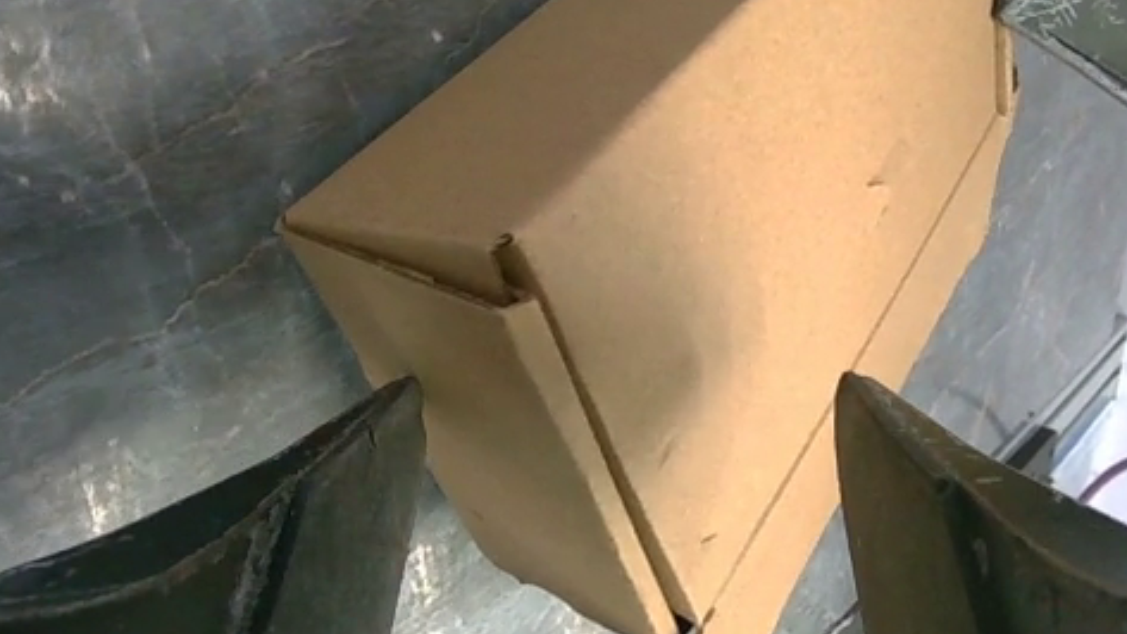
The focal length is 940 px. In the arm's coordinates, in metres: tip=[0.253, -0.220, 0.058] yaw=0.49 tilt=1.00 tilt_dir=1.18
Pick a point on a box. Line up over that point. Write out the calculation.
Box: pixel (696, 196)
Where the gripper would land: (624, 398)
Gap right in the image ~ 0.007 m
Gap up in the image ~ 0.032 m
Image right, in the arm's axes = (cos(yaw), sin(yaw)) = (cos(0.49), sin(0.49)) = (0.882, 0.471)
Image up, in the arm's axes = (-sin(yaw), cos(yaw)) = (-0.471, 0.882)
Move = gap right * image right + gap up * image up = 0.007 * (0.882, 0.471) + 0.032 * (-0.471, 0.882) = (-0.009, 0.032) m
Target = tip + move = (0.253, -0.220) + (-0.009, 0.032) = (0.244, -0.188) m
Length of the move = sqrt((-0.009)**2 + 0.032**2) = 0.033 m
Lined up already (within 0.02 m)? 0.033 >= 0.02, so no
